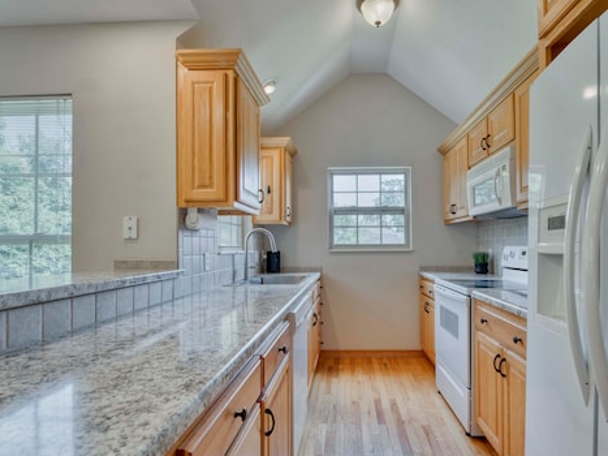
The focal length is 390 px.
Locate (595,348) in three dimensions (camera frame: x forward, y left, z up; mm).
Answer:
(826, -656, -271)

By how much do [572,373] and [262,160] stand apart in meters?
3.13

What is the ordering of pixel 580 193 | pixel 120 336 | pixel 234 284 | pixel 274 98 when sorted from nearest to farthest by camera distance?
1. pixel 580 193
2. pixel 120 336
3. pixel 234 284
4. pixel 274 98

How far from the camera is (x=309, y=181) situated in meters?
4.20

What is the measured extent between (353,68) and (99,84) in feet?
8.76

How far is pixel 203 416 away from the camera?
752 mm

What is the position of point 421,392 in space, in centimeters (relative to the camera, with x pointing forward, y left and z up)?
(295, -93, -130)

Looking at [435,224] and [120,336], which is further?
[435,224]

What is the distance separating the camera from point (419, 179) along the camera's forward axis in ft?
13.4

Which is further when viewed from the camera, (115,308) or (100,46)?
(100,46)

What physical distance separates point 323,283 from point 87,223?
2.51 metres

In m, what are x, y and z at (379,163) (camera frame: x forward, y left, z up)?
(4.15, -0.82, 0.69)

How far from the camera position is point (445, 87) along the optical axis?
3541mm

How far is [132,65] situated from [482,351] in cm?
247

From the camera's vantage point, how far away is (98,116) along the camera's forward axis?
2.11m

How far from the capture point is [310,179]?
13.8 feet

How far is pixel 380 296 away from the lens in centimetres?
405

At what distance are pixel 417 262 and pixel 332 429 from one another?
2.15 metres

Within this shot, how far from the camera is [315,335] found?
3.34m

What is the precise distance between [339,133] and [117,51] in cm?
248

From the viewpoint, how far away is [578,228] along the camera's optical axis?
37.4 inches

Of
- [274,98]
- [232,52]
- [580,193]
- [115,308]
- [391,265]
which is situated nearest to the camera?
[580,193]

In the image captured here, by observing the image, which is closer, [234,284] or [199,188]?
[199,188]
